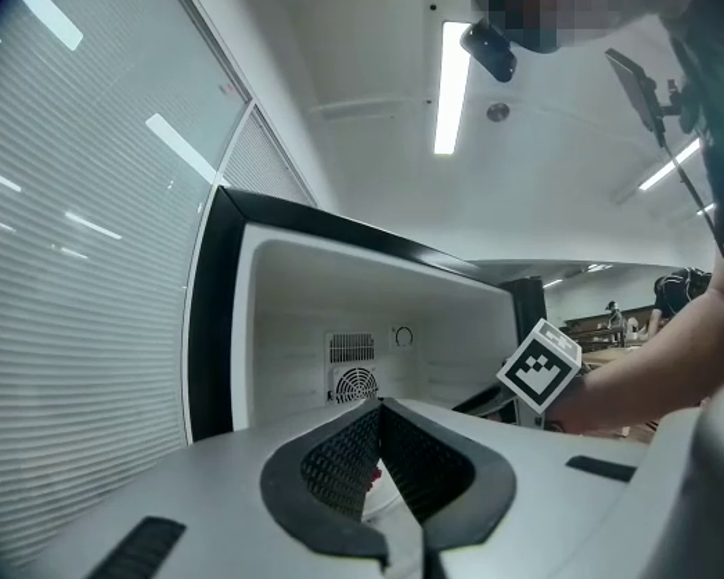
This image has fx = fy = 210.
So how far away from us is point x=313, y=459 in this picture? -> 6.1 centimetres
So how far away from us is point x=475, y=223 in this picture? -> 273.7 centimetres
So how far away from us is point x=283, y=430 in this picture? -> 7.4 centimetres
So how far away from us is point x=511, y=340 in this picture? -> 28.9 centimetres
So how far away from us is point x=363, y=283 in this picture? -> 19.6 centimetres
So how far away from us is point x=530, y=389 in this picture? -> 16.8 centimetres
